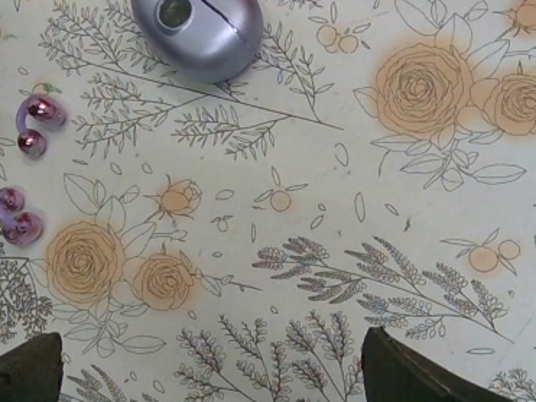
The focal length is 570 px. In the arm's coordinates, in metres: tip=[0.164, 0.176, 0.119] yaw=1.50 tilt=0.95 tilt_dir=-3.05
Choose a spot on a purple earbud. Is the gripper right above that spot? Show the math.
Purple earbud: at (41, 107)
Going straight down, the gripper lands at: (266, 331)
Offset right in the image ≈ -0.102 m
Offset up in the image ≈ 0.102 m
Image right, in the arm's axes = (cos(yaw), sin(yaw)) = (cos(1.50), sin(1.50)) = (0.071, 0.997)
Image up, in the arm's axes = (-sin(yaw), cos(yaw)) = (-0.997, 0.071)
Move = offset right · image right + offset up · image up = -0.102 · (0.071, 0.997) + 0.102 · (-0.997, 0.071) = (-0.109, -0.094) m
Goal = tip + move = (0.164, 0.176) + (-0.109, -0.094) = (0.055, 0.082) m
Length of the move = √((-0.109)² + (-0.094)²) = 0.144 m
Lined up (within 0.02 m)? 0.144 ≥ 0.02, so no
